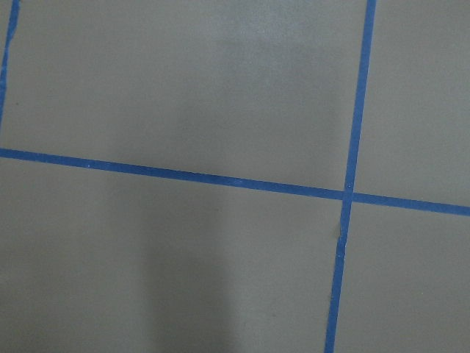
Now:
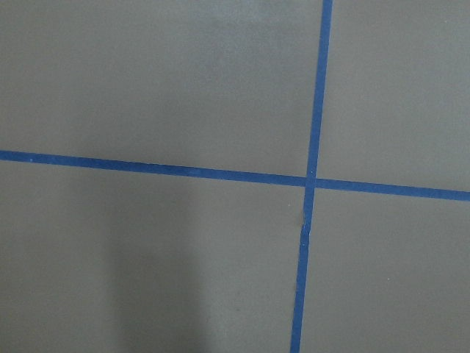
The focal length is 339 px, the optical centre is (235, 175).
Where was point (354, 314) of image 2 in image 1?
[387, 326]
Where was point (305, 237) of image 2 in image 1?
[341, 249]
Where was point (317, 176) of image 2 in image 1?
[354, 191]
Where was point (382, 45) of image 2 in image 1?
[420, 68]
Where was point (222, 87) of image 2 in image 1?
[266, 103]
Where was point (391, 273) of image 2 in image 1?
[425, 288]
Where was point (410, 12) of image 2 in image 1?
[448, 37]
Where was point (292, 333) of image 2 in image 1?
[325, 341]
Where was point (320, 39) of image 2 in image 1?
[360, 61]
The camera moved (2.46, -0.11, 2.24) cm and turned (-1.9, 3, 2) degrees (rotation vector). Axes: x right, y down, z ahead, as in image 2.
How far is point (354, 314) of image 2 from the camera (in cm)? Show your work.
Match in image 1: (387, 326)
Lens distortion: small
Corrected for the turn = (387, 326) rotated by (1.9, -3, -2) degrees = (369, 305)
Shift in x = 369 - 354 = 15 px
Pixels from centre = 369 - 235 = 134 px
Depth = (focal length * move right - pixels from centre * move ahead) / shift = (339 * 2.46 - 134 * 2.24) / 15 = (833.94 - 300.16) / 15 = 533.78 / 15 = 35.6 cm
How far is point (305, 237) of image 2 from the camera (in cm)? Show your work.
Match in image 1: (341, 249)
Lens distortion: small
Corrected for the turn = (341, 249) rotated by (1.9, -3, -2) degrees = (323, 233)
Shift in x = 323 - 305 = 18 px
Pixels from centre = 323 - 235 = 88 px
Depth = (focal length * move right - pixels from centre * move ahead) / shift = (339 * 2.46 - 88 * 2.24) / 18 = (833.94 - 197.12) / 18 = 636.82 / 18 = 35.4 cm
